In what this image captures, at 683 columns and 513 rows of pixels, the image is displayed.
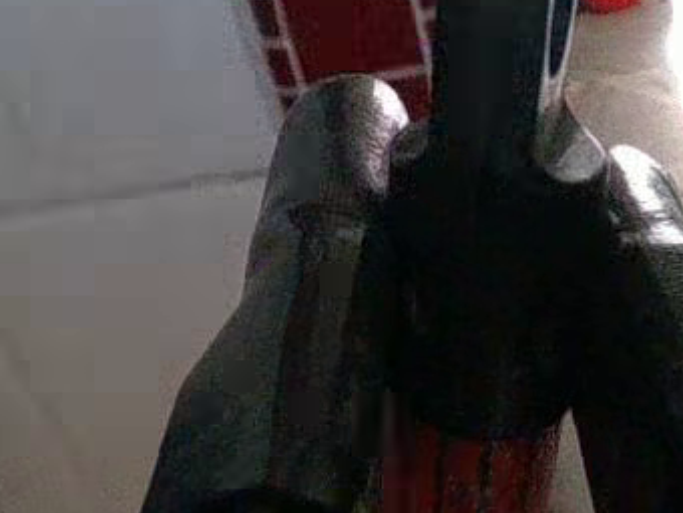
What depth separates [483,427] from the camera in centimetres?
8.4

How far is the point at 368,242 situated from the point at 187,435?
2.2 centimetres

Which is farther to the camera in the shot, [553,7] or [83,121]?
[83,121]

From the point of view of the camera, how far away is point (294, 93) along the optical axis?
0.997 feet

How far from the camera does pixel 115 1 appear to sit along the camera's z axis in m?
0.299

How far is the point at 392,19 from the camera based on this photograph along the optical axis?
0.279 metres

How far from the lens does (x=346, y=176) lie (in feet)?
0.269

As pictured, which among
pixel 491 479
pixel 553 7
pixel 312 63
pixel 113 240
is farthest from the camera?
pixel 113 240

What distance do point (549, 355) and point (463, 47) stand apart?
3.1 centimetres

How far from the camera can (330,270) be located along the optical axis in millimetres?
72

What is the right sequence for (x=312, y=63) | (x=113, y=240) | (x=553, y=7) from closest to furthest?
(x=553, y=7) → (x=312, y=63) → (x=113, y=240)

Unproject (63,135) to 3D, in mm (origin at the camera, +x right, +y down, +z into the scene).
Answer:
(-111, -49, 339)

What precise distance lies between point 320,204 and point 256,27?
0.752ft

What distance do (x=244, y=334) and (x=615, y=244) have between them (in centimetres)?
3.4

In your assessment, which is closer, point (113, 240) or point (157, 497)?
point (157, 497)

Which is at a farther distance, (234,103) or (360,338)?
(234,103)

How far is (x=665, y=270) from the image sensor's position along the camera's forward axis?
0.229 ft

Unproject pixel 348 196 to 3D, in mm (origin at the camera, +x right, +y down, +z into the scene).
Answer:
(1, -6, 79)

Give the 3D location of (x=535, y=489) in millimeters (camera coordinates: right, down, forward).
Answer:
(22, 26, 95)

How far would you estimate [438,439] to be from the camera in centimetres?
8.7

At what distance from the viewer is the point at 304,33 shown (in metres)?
0.289

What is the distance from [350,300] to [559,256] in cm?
1.9
